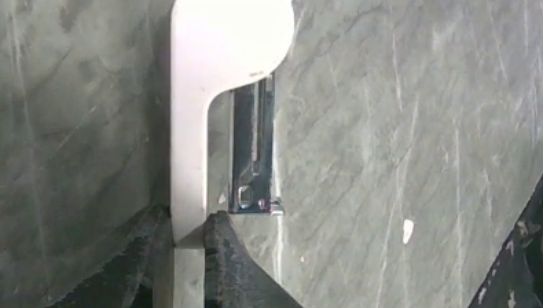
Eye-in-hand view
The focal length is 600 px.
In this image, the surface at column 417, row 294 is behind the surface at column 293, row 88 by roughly 7 cm.
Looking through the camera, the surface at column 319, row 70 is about 20 cm away.
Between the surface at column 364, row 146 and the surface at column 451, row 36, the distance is 8 cm.
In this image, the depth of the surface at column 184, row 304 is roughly 10 cm.
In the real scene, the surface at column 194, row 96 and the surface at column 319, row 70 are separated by 8 cm, point to point.
